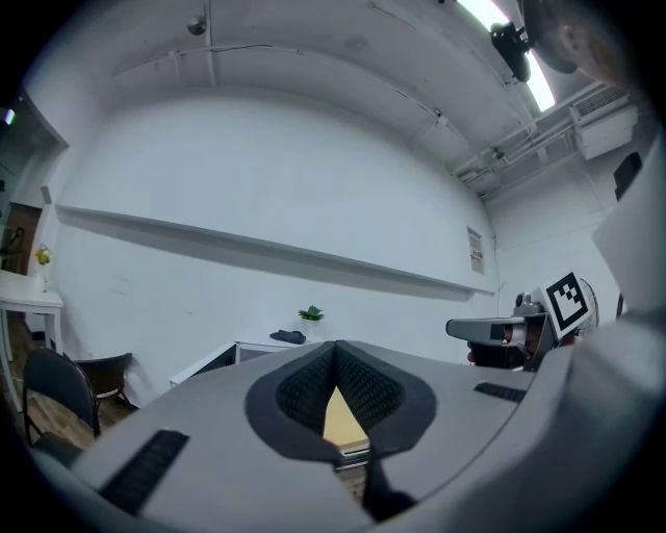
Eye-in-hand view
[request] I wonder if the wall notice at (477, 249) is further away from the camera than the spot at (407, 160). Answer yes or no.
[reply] yes
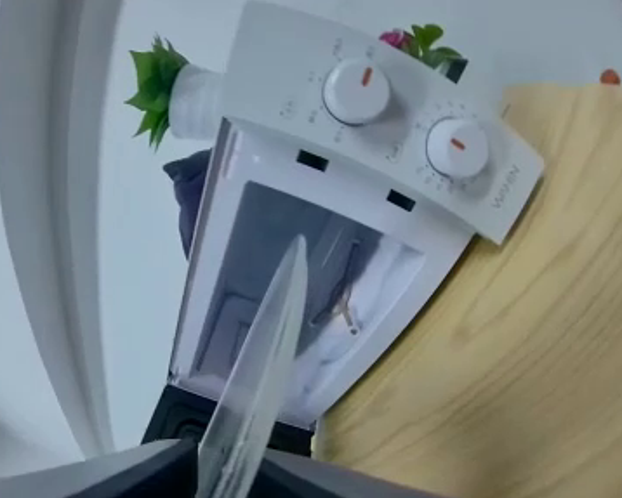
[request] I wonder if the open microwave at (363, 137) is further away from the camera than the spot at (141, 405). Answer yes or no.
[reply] no
